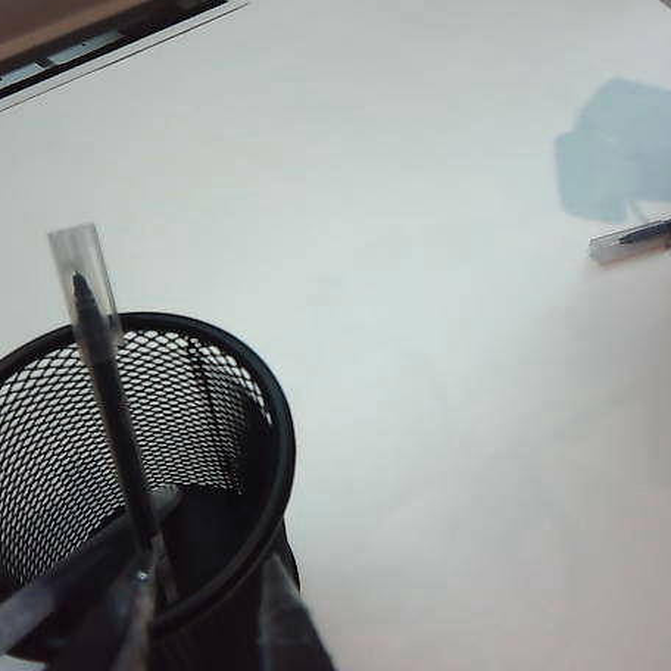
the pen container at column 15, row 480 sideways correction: 2.5 in left
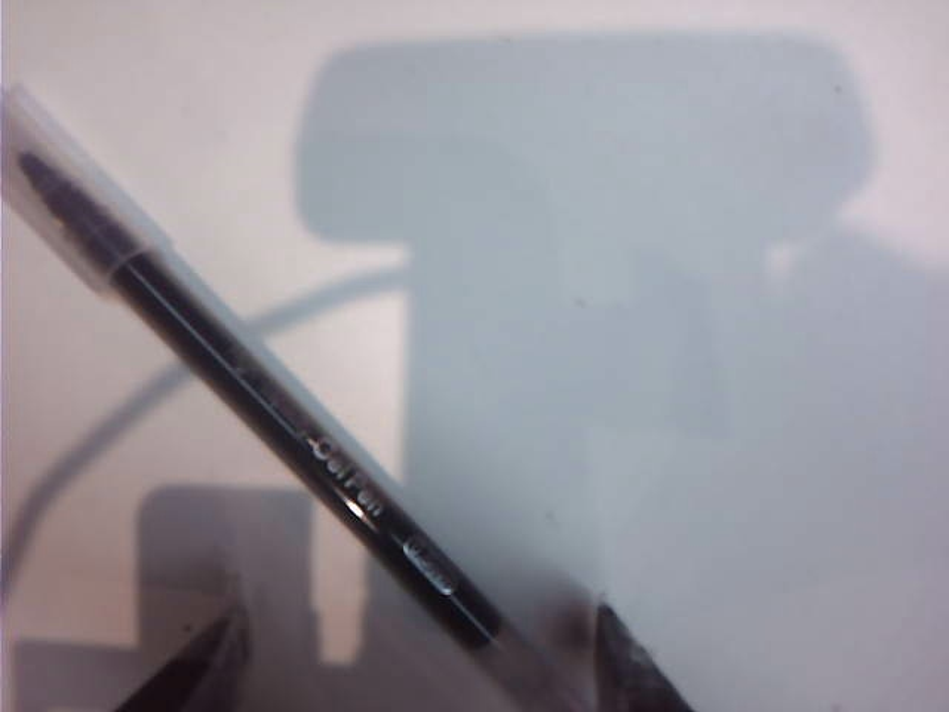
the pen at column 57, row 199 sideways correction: 2.3 in left
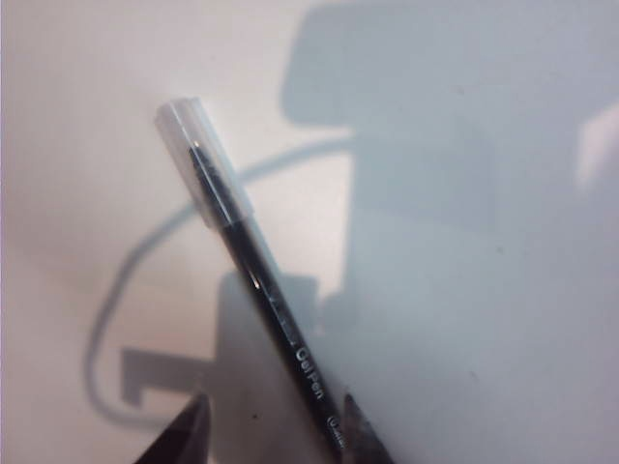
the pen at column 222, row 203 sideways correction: 0.7 in left
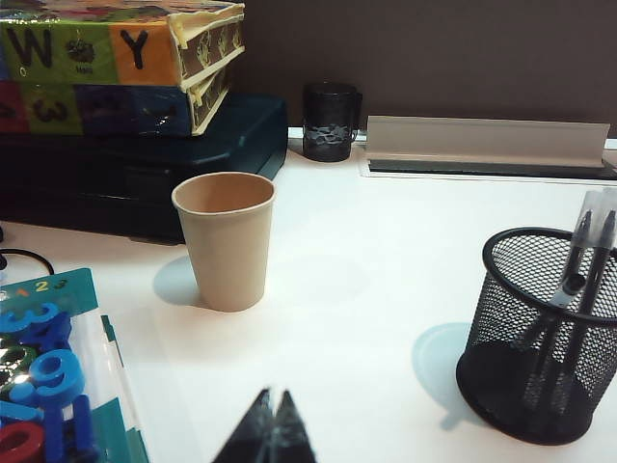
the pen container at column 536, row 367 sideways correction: 5.0 in right
